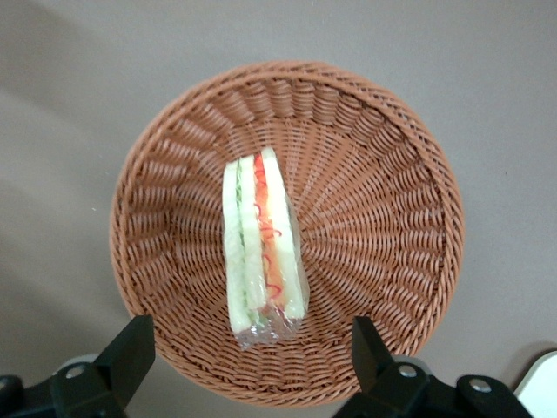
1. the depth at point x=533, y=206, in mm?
327 millimetres
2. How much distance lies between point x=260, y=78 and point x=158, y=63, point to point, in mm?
118 millimetres
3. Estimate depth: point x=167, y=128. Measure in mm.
268 millimetres
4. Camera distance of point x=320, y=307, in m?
0.328 metres
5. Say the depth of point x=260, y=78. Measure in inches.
10.3 inches
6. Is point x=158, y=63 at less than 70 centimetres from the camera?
yes
